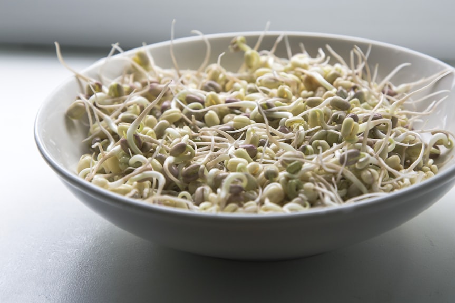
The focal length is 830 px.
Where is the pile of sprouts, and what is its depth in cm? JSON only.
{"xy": [256, 130], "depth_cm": 33.9}
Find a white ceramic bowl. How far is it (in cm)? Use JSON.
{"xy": [275, 225], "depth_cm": 26.1}
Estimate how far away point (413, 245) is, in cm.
33.3
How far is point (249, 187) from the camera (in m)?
0.30
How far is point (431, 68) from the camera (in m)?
0.39
